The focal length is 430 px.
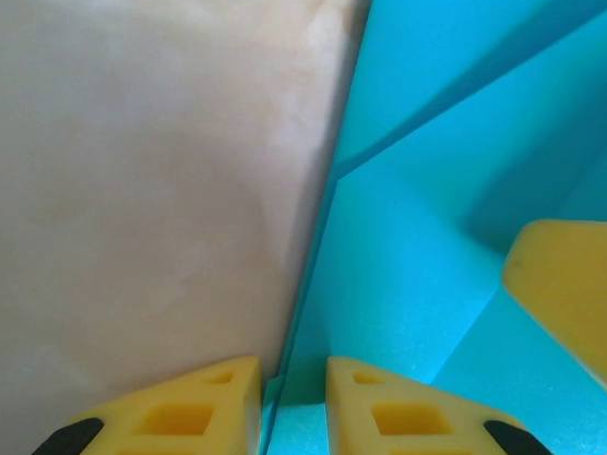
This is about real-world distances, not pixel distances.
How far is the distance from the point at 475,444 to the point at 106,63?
7.7 cm

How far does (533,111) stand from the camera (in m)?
0.096

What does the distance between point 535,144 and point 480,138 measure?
15 millimetres

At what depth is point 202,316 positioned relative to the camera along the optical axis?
0.274 feet

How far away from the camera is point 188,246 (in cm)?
7.8

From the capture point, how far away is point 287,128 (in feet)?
0.267

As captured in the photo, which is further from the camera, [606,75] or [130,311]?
[606,75]

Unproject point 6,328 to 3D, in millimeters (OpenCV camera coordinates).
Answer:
(-47, 16, 67)

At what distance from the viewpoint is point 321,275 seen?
0.089 meters

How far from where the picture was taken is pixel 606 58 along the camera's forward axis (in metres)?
0.099

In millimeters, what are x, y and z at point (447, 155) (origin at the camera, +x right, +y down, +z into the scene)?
(30, -15, 91)

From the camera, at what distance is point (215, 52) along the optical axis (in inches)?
2.80

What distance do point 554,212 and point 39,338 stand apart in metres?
0.112

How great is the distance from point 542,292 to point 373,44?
0.056 m

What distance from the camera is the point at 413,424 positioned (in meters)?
0.074

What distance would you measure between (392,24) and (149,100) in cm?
4.8

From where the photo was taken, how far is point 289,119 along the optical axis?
0.267 feet

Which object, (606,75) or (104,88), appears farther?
(606,75)

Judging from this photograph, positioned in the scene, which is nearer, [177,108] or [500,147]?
[177,108]

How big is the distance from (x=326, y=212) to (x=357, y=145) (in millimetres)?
15

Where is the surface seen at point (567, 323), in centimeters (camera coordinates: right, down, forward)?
(4.4, 1.6, 7.3)
